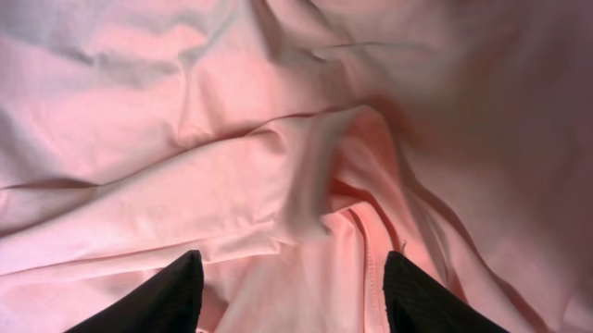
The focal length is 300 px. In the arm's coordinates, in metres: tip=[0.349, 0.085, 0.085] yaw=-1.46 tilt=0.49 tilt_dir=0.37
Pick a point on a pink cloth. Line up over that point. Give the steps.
Pink cloth: pixel (291, 135)
Going straight down, the gripper lands at: (313, 228)
Error right in the image: about -0.015 m
Error up in the image: about 0.058 m
Image right, in the arm's axes = (cos(yaw), sin(yaw)) = (cos(-1.46), sin(-1.46)) = (0.111, -0.994)
Image up, in the arm's axes = (-sin(yaw), cos(yaw)) = (0.994, 0.111)
Move = error right * image right + error up * image up = -0.015 * (0.111, -0.994) + 0.058 * (0.994, 0.111) = (0.056, 0.021) m
New position = tip + move = (0.349, 0.085) + (0.056, 0.021) = (0.405, 0.106) m
Distance to move = sqrt(0.056^2 + 0.021^2) = 0.060 m
Lined up before the move (within 0.02 m)? 0.060 >= 0.02, so no
